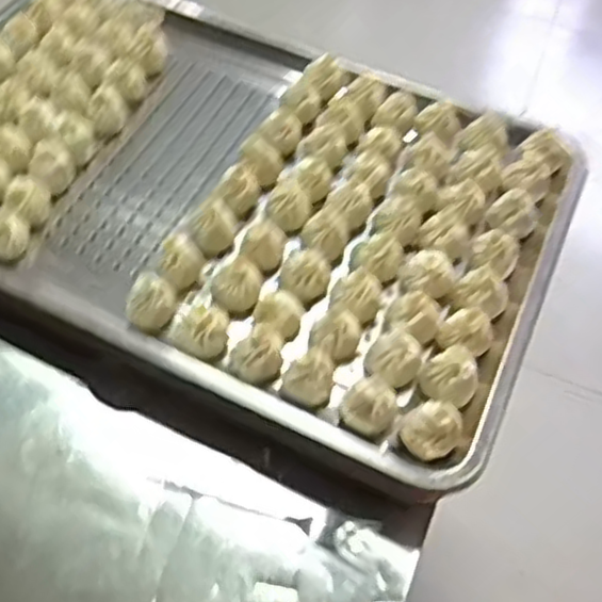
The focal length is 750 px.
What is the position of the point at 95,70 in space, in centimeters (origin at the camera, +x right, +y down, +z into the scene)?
(-20.0, -22.4, 70.6)

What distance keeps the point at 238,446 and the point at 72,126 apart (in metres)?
0.322

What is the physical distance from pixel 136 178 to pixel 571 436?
1.162 m

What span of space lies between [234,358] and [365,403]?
102 millimetres

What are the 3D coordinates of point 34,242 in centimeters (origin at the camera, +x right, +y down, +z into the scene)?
(-22.9, -5.0, 61.5)

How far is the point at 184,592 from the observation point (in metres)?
0.500

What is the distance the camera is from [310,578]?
0.517m

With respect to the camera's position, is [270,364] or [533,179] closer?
[270,364]

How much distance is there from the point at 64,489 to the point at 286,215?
28.3 cm

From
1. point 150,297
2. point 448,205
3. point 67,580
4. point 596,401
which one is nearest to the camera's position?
point 67,580

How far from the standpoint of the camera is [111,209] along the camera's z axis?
64.2 cm

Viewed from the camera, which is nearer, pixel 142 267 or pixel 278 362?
pixel 278 362

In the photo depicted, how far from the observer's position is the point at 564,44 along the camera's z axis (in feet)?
8.198

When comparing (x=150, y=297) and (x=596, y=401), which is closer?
(x=150, y=297)

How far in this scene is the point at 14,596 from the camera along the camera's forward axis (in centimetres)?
48.2

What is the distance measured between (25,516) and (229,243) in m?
0.268

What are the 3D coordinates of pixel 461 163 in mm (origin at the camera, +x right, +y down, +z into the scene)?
(140, -122, 693)

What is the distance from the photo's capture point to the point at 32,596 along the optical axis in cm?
48.4

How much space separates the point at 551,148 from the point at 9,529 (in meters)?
0.550

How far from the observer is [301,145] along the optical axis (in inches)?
27.57

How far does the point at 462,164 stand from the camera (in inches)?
27.28

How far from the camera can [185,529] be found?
1.706 ft

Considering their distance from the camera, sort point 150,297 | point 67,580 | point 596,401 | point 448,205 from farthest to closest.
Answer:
1. point 596,401
2. point 448,205
3. point 150,297
4. point 67,580
